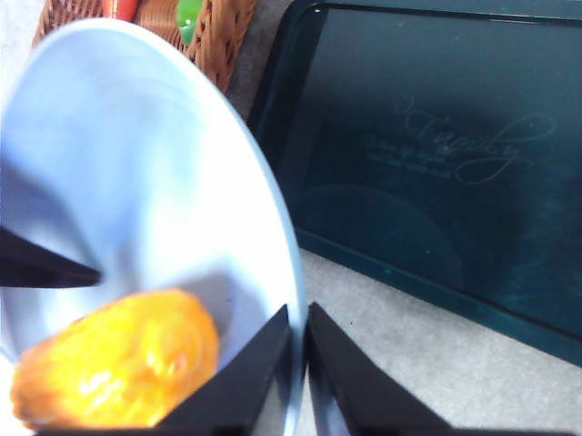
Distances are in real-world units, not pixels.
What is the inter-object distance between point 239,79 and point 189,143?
0.183 m

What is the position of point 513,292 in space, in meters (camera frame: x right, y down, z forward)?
(0.104, 0.036, 0.199)

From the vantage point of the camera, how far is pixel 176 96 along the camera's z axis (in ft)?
0.455

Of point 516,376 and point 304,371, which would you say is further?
point 516,376

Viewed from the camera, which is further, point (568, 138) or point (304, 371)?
point (568, 138)

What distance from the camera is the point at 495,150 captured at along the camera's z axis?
0.698 ft

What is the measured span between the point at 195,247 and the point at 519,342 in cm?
15.8

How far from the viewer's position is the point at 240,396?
7.3 cm

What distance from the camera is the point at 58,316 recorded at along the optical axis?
0.179 metres

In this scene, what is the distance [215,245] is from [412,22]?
0.187 m

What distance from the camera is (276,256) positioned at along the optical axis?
0.320 ft

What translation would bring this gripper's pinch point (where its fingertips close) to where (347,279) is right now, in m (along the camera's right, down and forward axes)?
(0.029, 0.008, 0.121)

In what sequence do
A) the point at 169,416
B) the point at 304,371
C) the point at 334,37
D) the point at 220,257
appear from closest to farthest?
the point at 169,416 < the point at 304,371 < the point at 220,257 < the point at 334,37

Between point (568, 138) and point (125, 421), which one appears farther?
point (568, 138)

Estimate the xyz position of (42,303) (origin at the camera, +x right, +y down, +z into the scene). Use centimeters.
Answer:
(-11.2, 3.8, 18.1)

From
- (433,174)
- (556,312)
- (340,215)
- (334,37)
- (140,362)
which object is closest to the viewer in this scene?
(140,362)

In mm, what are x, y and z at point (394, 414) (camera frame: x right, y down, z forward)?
(16, 32, 67)

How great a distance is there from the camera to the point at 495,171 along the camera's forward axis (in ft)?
0.693

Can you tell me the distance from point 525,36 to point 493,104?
0.123 ft

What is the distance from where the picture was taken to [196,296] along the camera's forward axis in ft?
0.502

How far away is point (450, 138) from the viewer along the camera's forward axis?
0.224 m

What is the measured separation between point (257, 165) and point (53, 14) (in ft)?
1.108

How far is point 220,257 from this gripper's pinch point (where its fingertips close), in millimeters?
40

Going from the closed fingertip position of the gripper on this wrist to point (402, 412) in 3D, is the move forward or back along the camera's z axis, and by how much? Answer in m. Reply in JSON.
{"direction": "back", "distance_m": 0.055}

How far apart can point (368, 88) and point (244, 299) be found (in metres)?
0.168

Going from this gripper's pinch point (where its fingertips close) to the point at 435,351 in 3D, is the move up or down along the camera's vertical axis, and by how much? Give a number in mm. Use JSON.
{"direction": "down", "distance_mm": 41}

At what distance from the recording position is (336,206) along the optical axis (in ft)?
0.825
